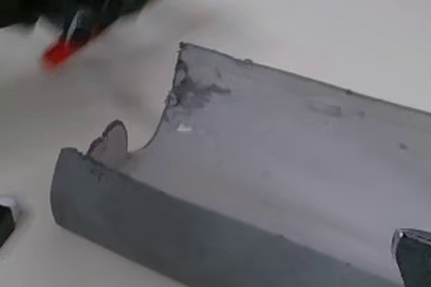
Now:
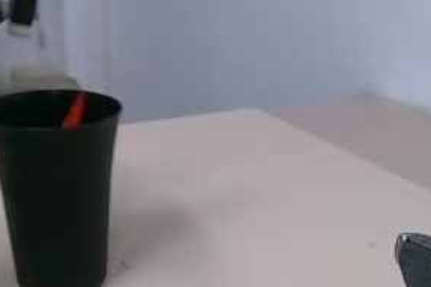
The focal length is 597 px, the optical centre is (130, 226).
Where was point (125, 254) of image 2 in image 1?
out of view
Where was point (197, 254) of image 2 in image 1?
out of view
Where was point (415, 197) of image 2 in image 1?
out of view
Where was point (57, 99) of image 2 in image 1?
out of view
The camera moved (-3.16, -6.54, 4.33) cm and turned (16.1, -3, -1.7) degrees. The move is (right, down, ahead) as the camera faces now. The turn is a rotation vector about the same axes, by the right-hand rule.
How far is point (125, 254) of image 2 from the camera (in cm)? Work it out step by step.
Match in image 1: out of view, so can't triangulate
Depth by eye: about 42.0 cm
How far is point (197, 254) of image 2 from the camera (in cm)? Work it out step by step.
Match in image 1: out of view, so can't triangulate
Depth by eye: about 41.8 cm
